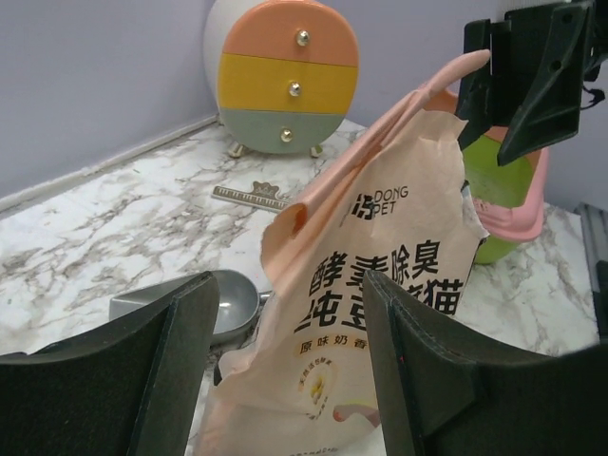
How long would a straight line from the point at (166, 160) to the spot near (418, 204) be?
49.5cm

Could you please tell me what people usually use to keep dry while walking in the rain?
An umbrella or a raincoat

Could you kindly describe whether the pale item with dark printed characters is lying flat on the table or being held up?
It is being held up at its top by a dark gripper.

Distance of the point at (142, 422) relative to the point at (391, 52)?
86.5cm

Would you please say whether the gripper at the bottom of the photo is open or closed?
It is open.

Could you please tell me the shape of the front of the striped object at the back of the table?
Its front is rounded, roughly like a circle.

